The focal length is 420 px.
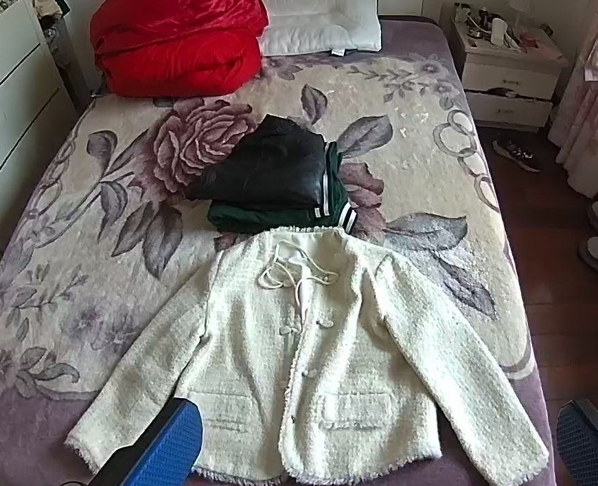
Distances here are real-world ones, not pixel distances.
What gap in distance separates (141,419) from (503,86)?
6.606ft

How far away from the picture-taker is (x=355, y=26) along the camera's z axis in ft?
5.513

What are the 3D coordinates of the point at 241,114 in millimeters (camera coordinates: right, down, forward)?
(-211, -443, 1418)

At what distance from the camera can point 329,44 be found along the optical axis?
1.644 m

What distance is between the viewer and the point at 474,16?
176.5 cm

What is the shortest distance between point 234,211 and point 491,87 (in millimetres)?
1479

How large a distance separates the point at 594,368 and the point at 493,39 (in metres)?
1.553

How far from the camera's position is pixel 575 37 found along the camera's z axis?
169.0 cm

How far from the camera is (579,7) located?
155.0 cm

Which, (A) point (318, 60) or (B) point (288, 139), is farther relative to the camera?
(A) point (318, 60)

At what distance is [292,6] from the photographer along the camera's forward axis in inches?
69.28

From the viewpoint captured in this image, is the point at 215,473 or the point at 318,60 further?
the point at 318,60

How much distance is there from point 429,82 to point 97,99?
1437mm

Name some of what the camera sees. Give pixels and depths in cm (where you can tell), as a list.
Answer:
- red quilt (179, 22)
- cream tweed jacket (307, 342)
- black leather garment (272, 164): 109.7 cm
- nightstand (510, 67): 170.8 cm
- white pillow (325, 22): 170.3 cm

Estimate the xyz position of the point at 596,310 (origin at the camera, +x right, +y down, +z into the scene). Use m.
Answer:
(1.222, 0.269, 1.421)

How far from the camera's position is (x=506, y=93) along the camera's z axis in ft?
6.028

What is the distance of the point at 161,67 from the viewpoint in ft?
4.662
